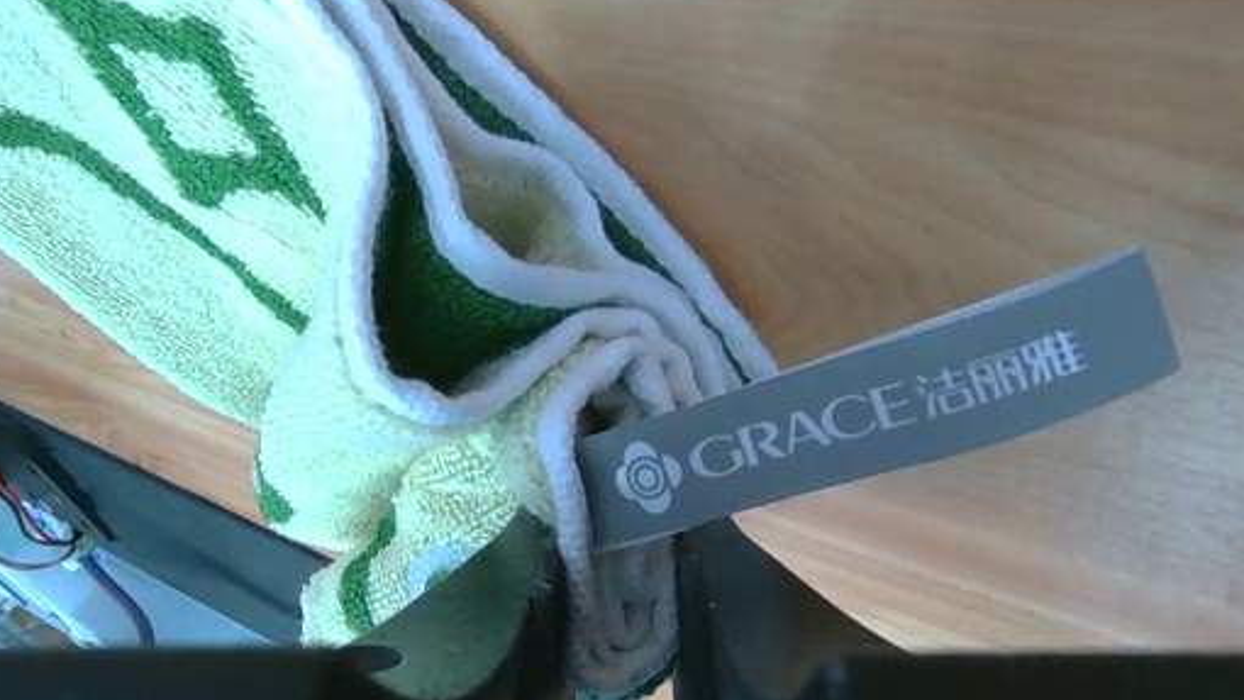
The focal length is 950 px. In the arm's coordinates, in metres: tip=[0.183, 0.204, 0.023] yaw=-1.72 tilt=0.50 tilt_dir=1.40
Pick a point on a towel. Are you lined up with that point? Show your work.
Towel: at (157, 137)
Spot straight below the gripper: (658, 432)
Offset right in the image ≈ -0.076 m
Offset up in the image ≈ 0.042 m
Image right, in the arm's axes = (cos(yaw), sin(yaw)) = (cos(-1.72), sin(-1.72)) = (-0.149, -0.989)
Image up, in the arm's axes = (-sin(yaw), cos(yaw)) = (0.989, -0.149)
Move = offset right × image right + offset up × image up = -0.076 × (-0.149, -0.989) + 0.042 × (0.989, -0.149) = (0.053, 0.069) m
Target = tip + move = (0.183, 0.204) + (0.053, 0.069) = (0.236, 0.273) m
Length of the move = √(0.053² + 0.069²) = 0.087 m
Lined up (within 0.02 m)? 0.087 ≥ 0.02, so no
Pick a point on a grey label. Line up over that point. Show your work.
Grey label: at (889, 393)
Spot straight below the gripper: (658, 432)
Offset right in the image ≈ 0.035 m
Offset up in the image ≈ 0.055 m
Image right, in the arm's axes = (cos(yaw), sin(yaw)) = (cos(-1.72), sin(-1.72)) = (-0.149, -0.989)
Image up, in the arm's axes = (-sin(yaw), cos(yaw)) = (0.989, -0.149)
Move = offset right × image right + offset up × image up = 0.035 × (-0.149, -0.989) + 0.055 × (0.989, -0.149) = (0.049, -0.043) m
Target = tip + move = (0.183, 0.204) + (0.049, -0.043) = (0.232, 0.161) m
Length of the move = √(0.049² + (-0.043)²) = 0.065 m
Lined up before moving (within 0.02 m)? 0.065 ≥ 0.02, so no
